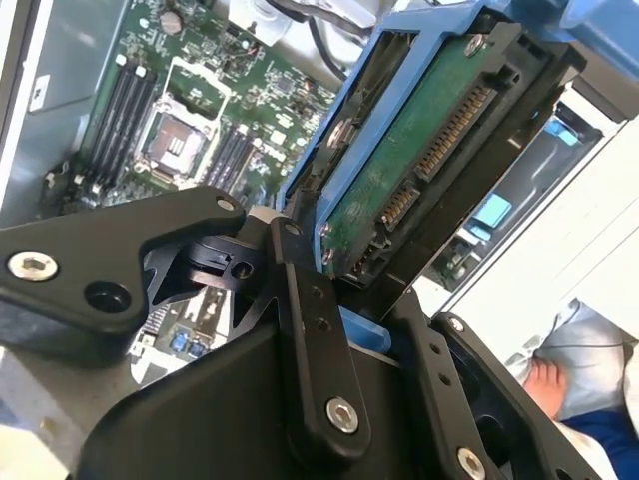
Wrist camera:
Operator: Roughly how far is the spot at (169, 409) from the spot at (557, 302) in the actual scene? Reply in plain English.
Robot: They're about 0.711 meters apart.
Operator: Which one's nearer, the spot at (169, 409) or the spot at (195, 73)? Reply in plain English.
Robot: The spot at (169, 409), I think.
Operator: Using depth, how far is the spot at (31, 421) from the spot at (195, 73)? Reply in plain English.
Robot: Roughly 0.428 meters in a straight line.
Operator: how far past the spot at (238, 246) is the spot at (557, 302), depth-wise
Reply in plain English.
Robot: It's 0.530 meters farther away.
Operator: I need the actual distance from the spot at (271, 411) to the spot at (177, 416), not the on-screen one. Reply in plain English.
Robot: It's about 0.016 meters.
